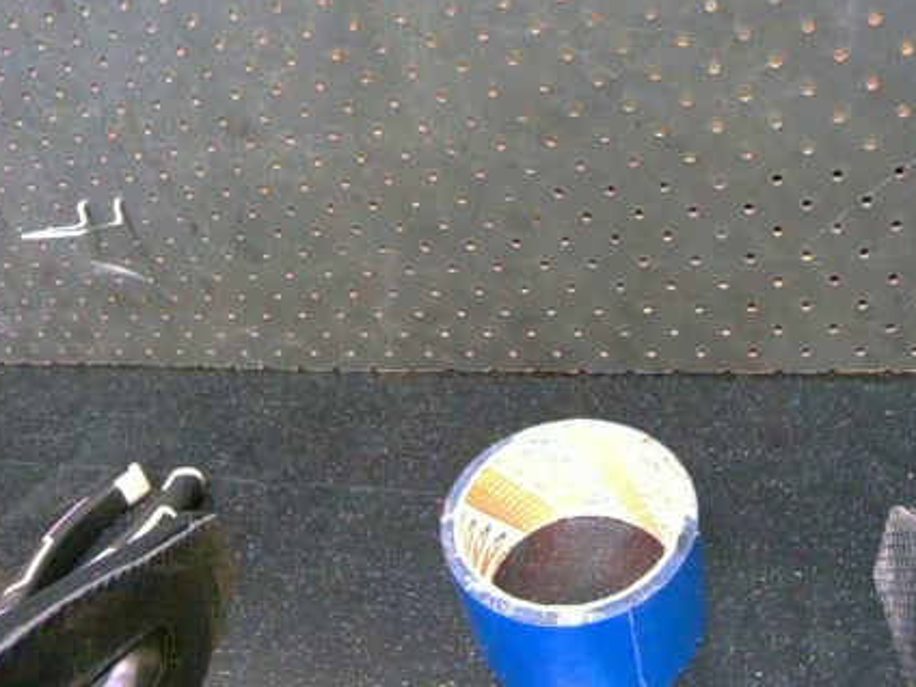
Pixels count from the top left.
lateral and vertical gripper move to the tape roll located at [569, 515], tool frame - 0.4 cm to the right, 15.0 cm down
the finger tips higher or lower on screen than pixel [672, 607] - higher
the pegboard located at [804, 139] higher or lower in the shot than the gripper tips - higher
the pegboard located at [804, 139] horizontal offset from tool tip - 10.5 cm to the right
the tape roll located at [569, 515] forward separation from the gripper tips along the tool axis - 15.2 cm
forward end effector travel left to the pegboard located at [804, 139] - 23.4 cm
